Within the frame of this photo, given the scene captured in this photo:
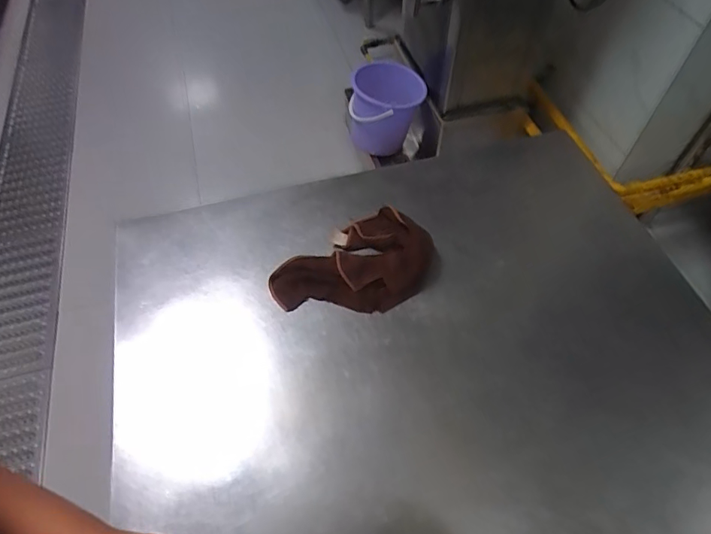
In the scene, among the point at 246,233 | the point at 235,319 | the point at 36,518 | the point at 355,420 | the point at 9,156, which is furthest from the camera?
the point at 9,156

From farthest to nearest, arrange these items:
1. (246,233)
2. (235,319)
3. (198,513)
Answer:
(246,233) > (235,319) > (198,513)

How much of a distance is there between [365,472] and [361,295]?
0.233 metres

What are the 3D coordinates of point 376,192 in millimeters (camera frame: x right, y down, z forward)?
(35, -122, 776)

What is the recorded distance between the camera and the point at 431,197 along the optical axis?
31.93 inches

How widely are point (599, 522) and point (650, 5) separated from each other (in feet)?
5.257

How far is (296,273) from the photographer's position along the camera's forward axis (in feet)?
2.186

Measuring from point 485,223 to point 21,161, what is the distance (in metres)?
1.983

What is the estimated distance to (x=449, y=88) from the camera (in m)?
1.594

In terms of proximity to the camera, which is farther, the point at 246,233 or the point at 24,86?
the point at 24,86

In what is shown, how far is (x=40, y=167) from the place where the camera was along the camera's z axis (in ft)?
6.227

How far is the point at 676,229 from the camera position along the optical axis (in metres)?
1.815

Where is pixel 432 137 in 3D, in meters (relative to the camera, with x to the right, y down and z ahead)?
(0.313, -0.527, 1.933)

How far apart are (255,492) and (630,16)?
5.880 feet

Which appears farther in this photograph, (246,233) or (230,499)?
(246,233)

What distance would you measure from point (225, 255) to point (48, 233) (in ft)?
4.574

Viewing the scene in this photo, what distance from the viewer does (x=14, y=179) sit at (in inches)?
74.14

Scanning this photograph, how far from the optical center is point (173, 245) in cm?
70.9

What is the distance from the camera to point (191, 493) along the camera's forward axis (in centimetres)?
53.2

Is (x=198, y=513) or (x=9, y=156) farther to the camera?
(x=9, y=156)

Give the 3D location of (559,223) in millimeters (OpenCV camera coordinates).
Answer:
(335, -71, 781)

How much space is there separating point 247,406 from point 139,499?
149 mm

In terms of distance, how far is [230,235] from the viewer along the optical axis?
729 millimetres
